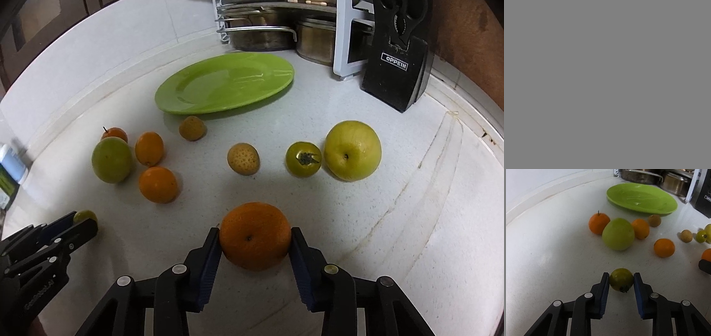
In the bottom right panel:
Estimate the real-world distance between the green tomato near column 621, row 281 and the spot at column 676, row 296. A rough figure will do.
about 4 inches

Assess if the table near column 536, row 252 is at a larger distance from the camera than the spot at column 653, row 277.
yep

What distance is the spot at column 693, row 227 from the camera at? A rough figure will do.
about 8 inches

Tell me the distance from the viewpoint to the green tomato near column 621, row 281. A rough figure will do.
about 4 inches

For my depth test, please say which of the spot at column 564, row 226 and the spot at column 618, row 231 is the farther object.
the spot at column 564, row 226

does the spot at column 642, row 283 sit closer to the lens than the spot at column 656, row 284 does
yep

